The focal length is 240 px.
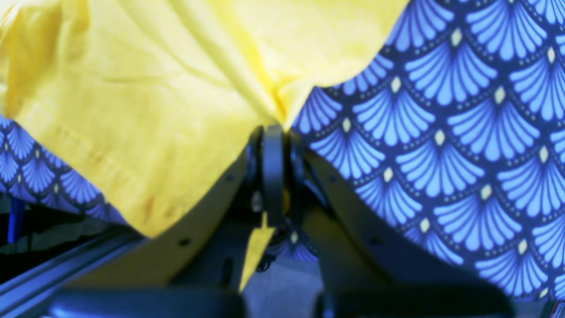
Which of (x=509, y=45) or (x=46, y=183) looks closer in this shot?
(x=509, y=45)

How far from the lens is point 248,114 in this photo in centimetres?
11.9

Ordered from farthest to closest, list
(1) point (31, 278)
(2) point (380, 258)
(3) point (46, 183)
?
(1) point (31, 278)
(3) point (46, 183)
(2) point (380, 258)

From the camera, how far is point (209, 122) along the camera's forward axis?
124 millimetres

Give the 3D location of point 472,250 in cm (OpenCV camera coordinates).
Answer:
(8.3, 4.0, 10.5)

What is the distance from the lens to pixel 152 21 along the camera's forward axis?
0.399ft

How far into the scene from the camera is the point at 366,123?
108mm

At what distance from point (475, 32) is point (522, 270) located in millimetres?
102

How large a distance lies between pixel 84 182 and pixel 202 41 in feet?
0.370

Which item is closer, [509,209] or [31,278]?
[509,209]

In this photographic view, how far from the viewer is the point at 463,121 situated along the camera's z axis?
0.325 ft

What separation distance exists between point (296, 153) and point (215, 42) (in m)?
0.070

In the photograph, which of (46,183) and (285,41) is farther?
(46,183)

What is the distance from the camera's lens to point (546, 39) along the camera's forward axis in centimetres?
8.9

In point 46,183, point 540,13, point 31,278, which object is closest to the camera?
point 540,13

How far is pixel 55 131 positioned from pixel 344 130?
169 millimetres

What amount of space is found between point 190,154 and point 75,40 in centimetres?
9.2

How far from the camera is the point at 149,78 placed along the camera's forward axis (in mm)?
128

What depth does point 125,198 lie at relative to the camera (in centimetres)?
13.8

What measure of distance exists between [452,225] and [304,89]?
8.9cm

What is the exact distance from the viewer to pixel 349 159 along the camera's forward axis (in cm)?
11.2

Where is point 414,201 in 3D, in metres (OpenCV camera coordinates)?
(0.059, 0.019, 0.108)

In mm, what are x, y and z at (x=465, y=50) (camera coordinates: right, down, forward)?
(73, -44, 96)
